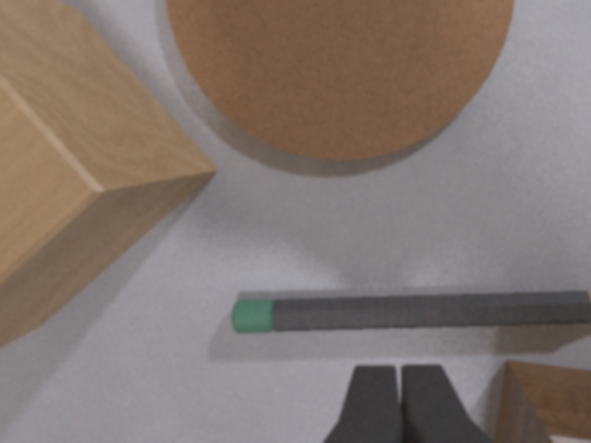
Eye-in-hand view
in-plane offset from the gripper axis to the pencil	1 centimeter to the right; 0 centimeters up
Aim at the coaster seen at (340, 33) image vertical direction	up
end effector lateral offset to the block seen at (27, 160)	6 centimeters to the left
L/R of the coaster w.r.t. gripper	left
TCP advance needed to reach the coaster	6 centimeters
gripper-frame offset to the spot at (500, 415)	3 centimeters to the right; 3 centimeters down; 6 centimeters forward
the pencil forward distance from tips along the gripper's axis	5 centimeters
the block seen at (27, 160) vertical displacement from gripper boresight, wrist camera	5 centimeters up
